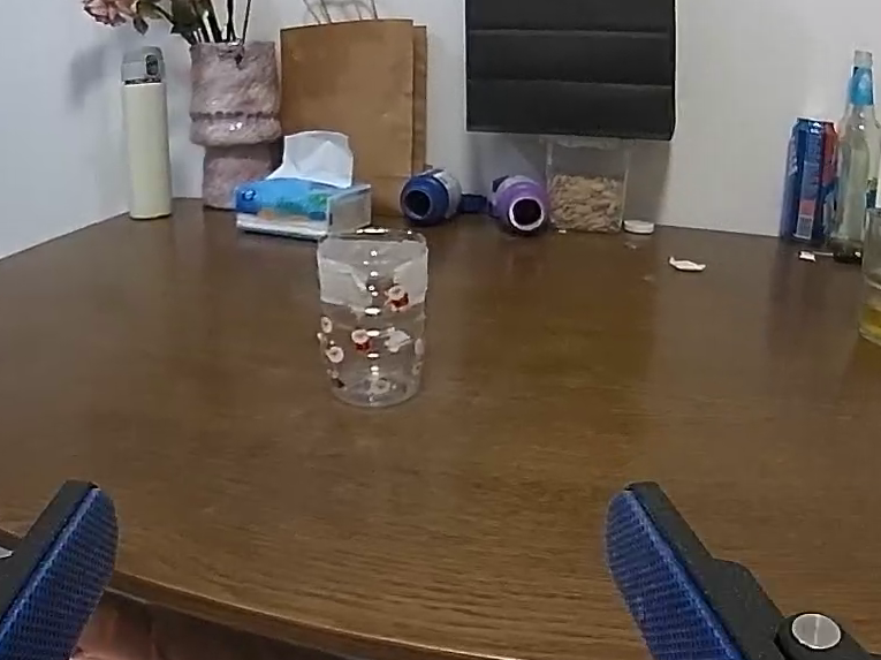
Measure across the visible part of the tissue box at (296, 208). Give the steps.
Physical span ≈ 16.9 cm
Edges: (233, 204), (371, 213)
Apparent span = √((371 - 233)² + (213 - 204)²) = 138 px
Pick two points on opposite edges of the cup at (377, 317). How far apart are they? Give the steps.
Physical span ≈ 5.9 cm
Edges: (320, 317), (424, 317)
Apparent span = 424 - 320 = 104 px
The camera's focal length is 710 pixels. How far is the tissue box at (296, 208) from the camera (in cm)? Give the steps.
Depth = focal length · physical span / apparent span = 710 · 16.9 / 138 = 86.9 cm
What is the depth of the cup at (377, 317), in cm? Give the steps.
Depth = focal length · physical span / apparent span = 710 · 5.9 / 104 = 40.3 cm
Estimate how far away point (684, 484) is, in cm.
32.9
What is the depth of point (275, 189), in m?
0.837
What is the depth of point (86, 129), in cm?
118.6
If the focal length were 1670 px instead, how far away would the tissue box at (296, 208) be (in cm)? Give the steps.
Depth = focal length · physical span / apparent span = 1670 · 16.9 / 138 = 204.5 cm
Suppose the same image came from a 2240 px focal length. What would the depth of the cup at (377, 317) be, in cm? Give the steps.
Depth = focal length · physical span / apparent span = 2240 · 5.9 / 104 = 127.1 cm
